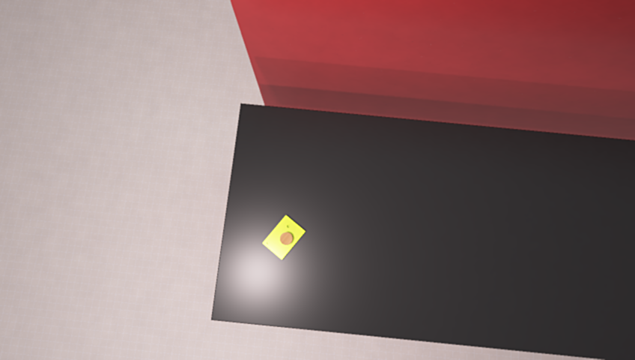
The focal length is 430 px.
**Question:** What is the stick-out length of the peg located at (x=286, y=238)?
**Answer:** Approximately 1.6cm.

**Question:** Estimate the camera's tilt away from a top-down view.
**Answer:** Approximately 11°.

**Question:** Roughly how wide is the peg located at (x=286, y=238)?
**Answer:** Approximately 3.2cm.

